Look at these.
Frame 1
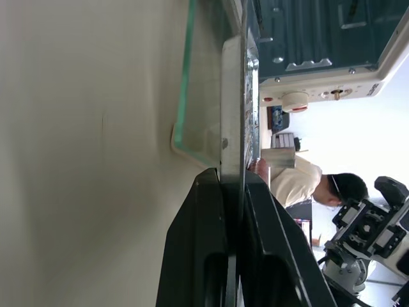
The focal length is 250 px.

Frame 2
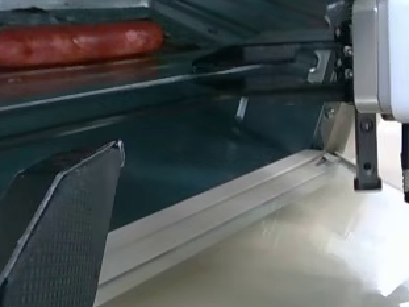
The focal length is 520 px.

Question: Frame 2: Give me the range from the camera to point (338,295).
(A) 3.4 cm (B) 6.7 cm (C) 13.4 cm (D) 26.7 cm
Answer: (D)

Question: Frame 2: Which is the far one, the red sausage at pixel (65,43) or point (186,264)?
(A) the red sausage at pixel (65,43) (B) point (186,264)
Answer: (A)

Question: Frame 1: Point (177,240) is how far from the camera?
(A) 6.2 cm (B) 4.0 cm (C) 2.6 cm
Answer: (A)

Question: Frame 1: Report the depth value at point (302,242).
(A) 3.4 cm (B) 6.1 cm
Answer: (B)

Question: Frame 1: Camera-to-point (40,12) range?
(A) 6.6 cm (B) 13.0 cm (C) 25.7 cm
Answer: (A)

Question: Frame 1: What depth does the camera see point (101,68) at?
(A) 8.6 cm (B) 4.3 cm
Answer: (A)

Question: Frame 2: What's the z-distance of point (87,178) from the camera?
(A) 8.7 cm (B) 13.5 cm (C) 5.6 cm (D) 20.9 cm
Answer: (A)

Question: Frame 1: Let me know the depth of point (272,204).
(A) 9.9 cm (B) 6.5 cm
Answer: (B)

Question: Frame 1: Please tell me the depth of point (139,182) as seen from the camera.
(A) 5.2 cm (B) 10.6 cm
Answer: (B)

